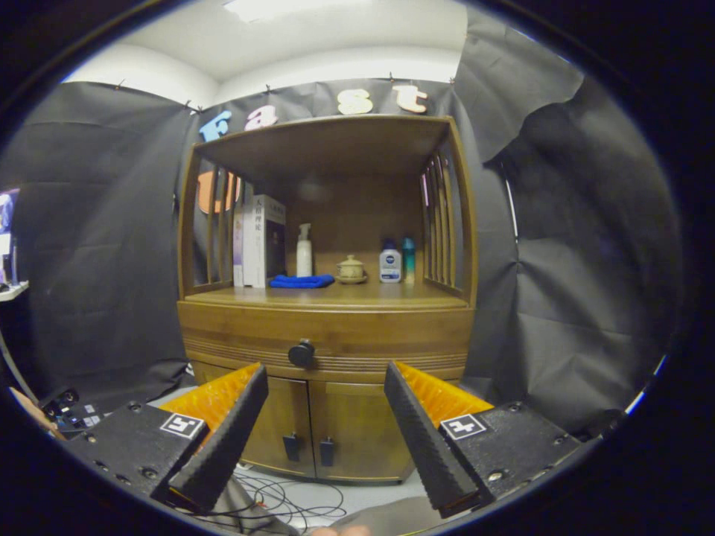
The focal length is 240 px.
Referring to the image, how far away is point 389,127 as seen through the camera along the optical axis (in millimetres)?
389

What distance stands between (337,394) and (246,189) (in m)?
0.685

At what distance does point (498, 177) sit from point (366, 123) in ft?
2.698

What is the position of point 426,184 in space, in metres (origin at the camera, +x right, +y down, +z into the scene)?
(0.192, -0.260, 0.599)

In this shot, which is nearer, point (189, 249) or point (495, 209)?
point (189, 249)

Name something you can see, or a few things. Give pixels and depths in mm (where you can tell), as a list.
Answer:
- counter [331, 295]
- drawer [325, 337]: 363 mm
- folded blue cloth [301, 281]: 581 mm

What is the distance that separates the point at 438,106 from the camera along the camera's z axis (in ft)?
3.035

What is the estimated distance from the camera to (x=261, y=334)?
0.368 m

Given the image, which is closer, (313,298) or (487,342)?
(313,298)

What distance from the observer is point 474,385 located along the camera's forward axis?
2.838 ft

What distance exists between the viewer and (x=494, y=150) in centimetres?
80.2

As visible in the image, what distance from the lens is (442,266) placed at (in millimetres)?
542

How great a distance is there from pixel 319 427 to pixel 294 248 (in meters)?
0.576

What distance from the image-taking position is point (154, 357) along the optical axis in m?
0.877

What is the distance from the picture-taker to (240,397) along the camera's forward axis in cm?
9.2

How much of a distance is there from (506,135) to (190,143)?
1.726m

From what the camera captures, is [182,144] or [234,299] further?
[182,144]

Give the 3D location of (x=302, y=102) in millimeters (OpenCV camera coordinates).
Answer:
(-269, -1057, 984)
